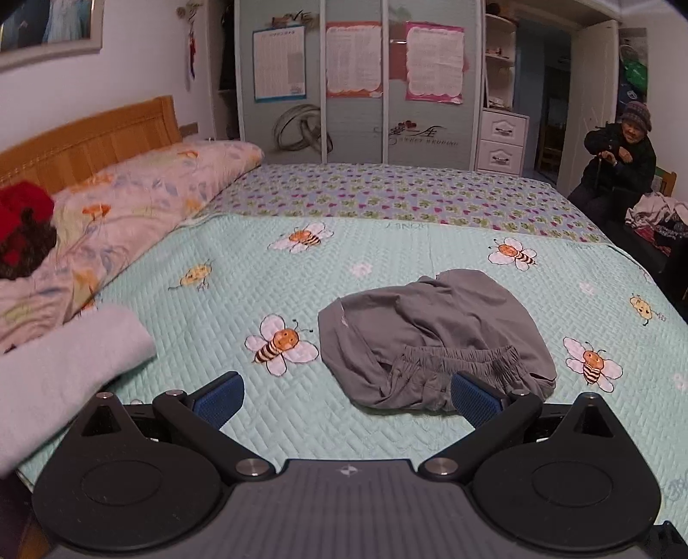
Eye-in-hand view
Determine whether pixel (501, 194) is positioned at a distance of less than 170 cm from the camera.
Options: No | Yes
Yes
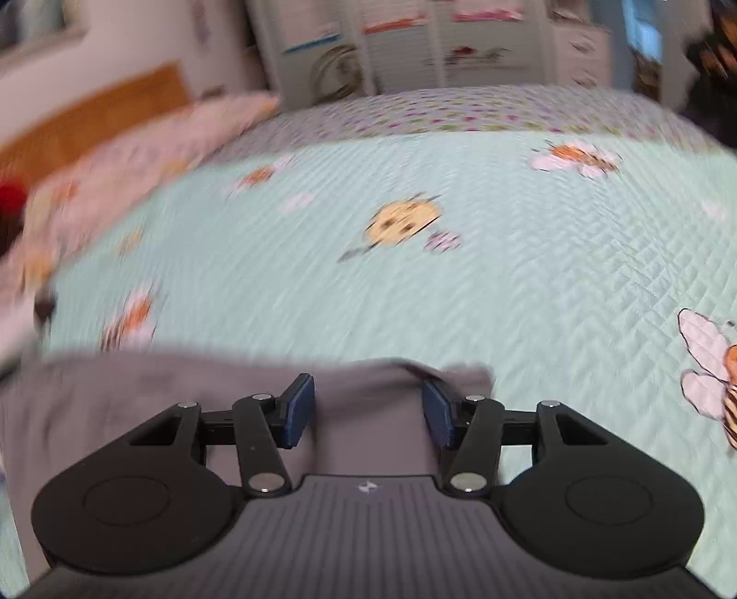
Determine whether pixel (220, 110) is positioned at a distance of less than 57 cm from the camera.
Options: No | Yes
No
